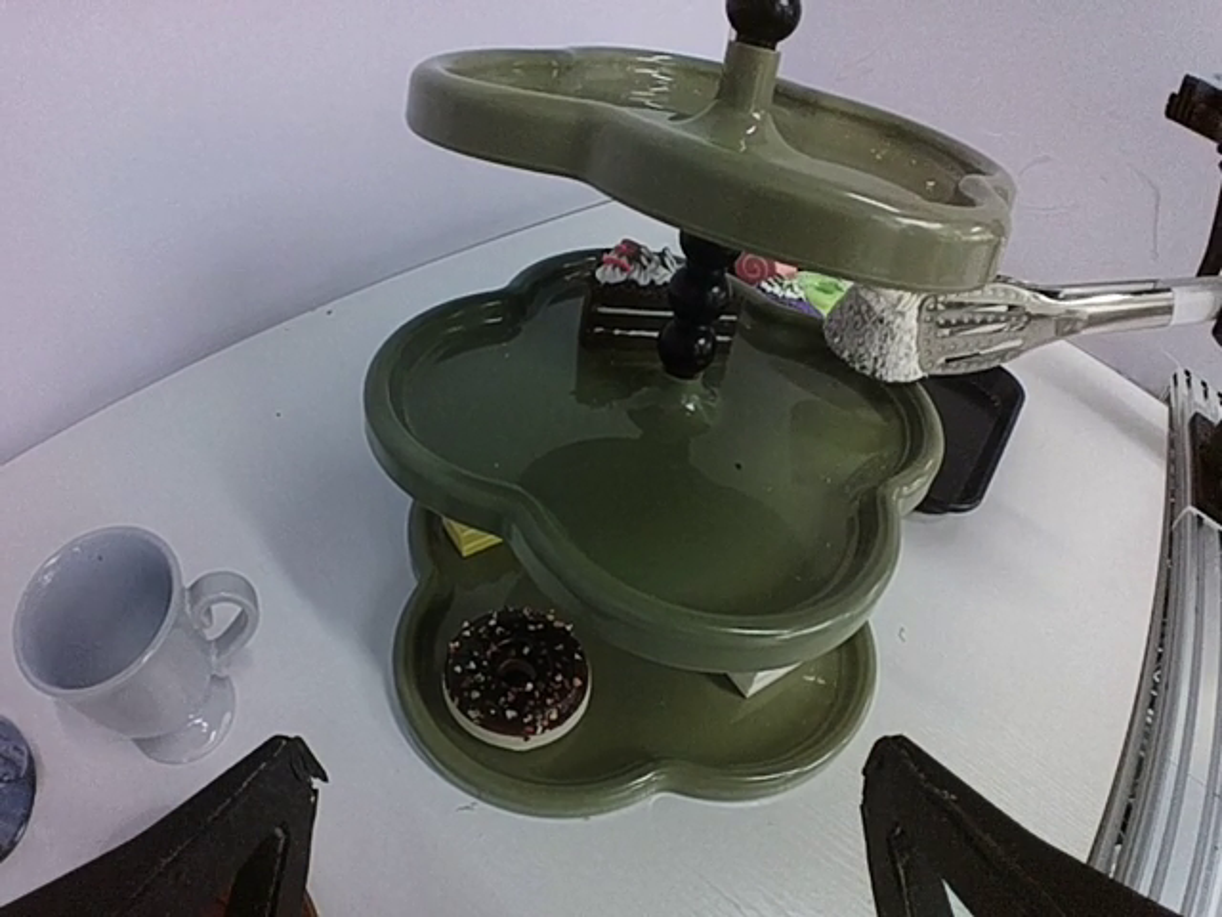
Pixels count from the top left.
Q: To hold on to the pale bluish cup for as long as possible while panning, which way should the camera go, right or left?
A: left
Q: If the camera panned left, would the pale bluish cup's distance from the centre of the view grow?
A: no
